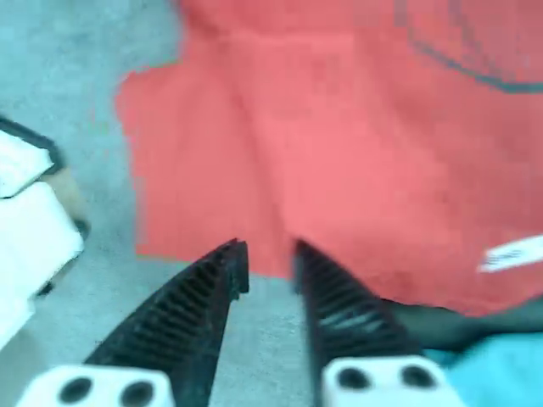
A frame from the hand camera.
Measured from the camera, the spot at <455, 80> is 166 mm away.
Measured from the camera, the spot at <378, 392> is 73 mm away.
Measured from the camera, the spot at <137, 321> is 92 mm away.
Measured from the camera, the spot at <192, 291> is 104 mm away.
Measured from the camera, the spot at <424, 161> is 185 mm away.
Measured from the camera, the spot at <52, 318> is 275 mm away.
